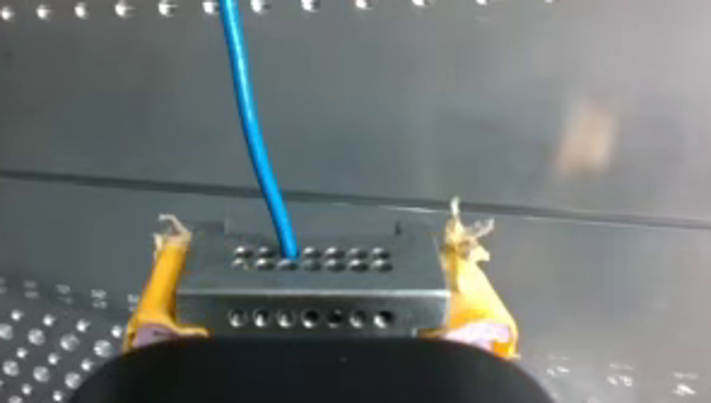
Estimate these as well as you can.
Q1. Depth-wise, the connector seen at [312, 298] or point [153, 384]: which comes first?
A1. point [153, 384]

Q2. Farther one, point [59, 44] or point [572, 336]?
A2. point [59, 44]

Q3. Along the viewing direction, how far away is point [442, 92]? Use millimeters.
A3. around 247 millimetres

